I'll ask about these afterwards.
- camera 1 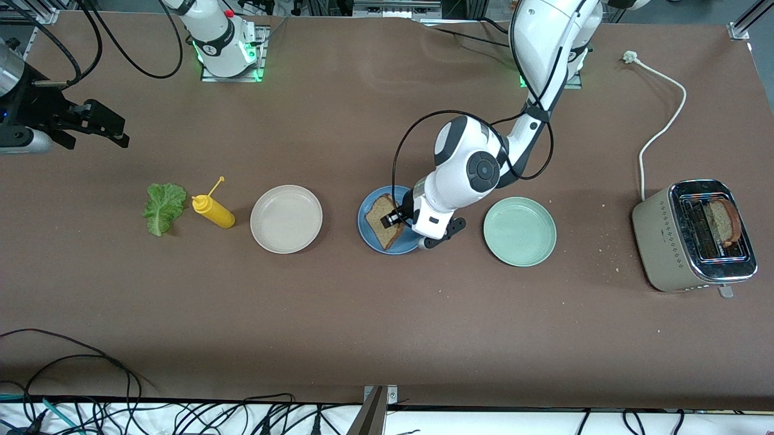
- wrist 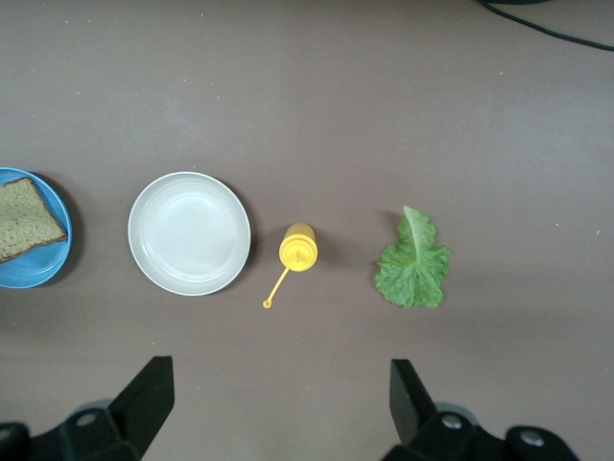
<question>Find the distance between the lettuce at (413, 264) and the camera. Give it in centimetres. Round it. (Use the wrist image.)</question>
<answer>58</answer>
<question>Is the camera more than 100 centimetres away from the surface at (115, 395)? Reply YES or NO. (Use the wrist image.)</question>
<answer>NO</answer>
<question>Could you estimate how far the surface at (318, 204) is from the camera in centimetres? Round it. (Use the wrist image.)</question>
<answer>60</answer>
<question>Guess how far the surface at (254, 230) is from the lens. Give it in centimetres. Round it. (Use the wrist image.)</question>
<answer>61</answer>
